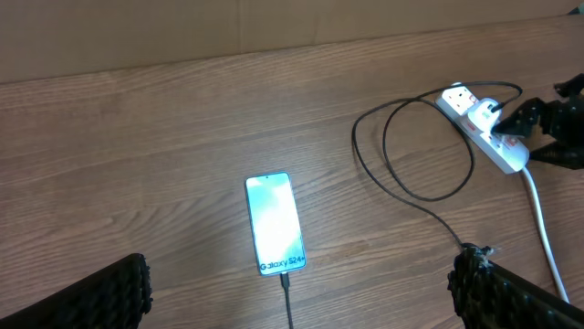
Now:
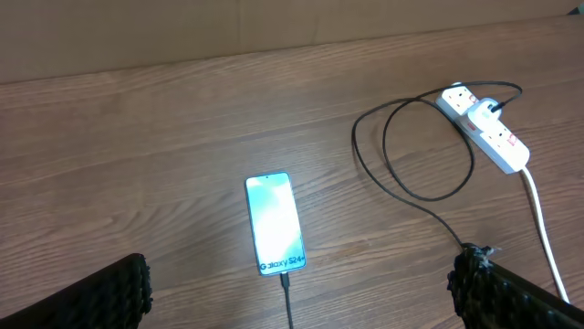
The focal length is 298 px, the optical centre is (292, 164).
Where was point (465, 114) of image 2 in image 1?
[465, 114]
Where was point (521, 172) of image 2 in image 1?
[521, 172]
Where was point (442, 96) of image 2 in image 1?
[442, 96]
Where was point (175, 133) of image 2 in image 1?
[175, 133]
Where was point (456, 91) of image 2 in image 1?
[456, 91]
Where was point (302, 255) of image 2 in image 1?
[302, 255]
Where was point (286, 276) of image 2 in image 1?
[287, 276]
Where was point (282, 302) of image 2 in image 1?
[282, 302]
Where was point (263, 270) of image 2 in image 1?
[263, 271]
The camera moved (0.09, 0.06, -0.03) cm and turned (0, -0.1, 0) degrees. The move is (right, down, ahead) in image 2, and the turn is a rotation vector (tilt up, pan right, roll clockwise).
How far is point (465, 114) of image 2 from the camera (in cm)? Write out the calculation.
Same point in image 1: (465, 114)
Lens distortion: small
Corrected for the turn = (465, 114) rotated by (0, 0.1, 0) degrees = (466, 114)
Disparity in x = 466 − 465 = 1 px, too small to triangulate
Estimated depth ≈ 55.3 cm
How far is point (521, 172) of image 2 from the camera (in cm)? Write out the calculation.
Same point in image 1: (521, 172)
Lens distortion: small
Corrected for the turn = (521, 172) rotated by (0, 0.1, 0) degrees = (522, 172)
Disparity in x = 522 − 521 = 1 px, too small to triangulate
Estimated depth ≈ 58.7 cm
